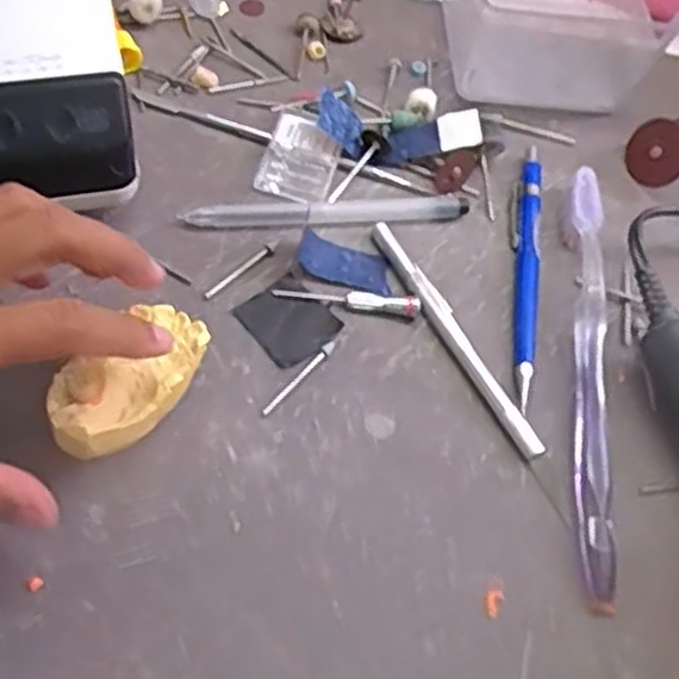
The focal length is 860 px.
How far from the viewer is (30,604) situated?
280 millimetres

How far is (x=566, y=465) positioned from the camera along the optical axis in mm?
341

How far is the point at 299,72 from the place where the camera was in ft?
1.420

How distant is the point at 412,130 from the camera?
41.4 centimetres

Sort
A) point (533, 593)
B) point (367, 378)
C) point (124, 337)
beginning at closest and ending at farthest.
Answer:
point (124, 337), point (533, 593), point (367, 378)

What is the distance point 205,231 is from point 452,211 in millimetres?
113

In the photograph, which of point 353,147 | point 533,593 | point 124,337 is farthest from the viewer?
point 353,147

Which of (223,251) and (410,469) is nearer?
(410,469)

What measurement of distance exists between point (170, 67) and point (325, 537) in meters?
0.245

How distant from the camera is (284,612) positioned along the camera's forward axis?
0.290 metres

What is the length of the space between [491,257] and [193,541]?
18.1 centimetres

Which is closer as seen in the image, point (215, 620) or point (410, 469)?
point (215, 620)

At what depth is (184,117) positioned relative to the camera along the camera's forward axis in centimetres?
40.1

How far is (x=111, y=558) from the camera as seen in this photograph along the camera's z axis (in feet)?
0.959

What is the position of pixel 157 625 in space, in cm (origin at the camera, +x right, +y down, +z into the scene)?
(-6.0, 9.2, 28.4)

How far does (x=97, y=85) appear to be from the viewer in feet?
1.032

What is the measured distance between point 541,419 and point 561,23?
0.608ft

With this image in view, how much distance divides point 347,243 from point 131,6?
0.176 m

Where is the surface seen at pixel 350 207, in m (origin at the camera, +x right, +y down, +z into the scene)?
(0.004, -0.060, 0.386)

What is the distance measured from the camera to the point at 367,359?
1.153 ft

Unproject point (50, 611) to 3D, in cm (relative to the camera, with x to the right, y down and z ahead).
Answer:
(-9.4, 8.8, 28.1)

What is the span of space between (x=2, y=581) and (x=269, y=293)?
0.150 meters
